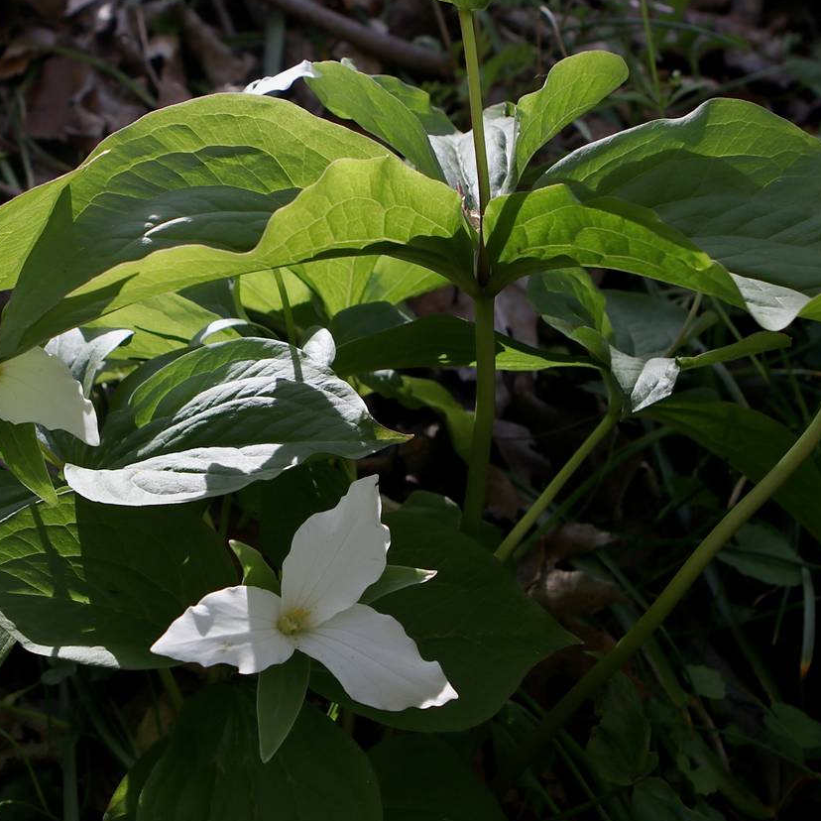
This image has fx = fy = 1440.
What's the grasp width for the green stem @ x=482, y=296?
about 0.2 in
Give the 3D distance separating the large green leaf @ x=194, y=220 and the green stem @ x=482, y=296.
about 2.9 in
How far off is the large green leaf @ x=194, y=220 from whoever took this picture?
about 11.8 in
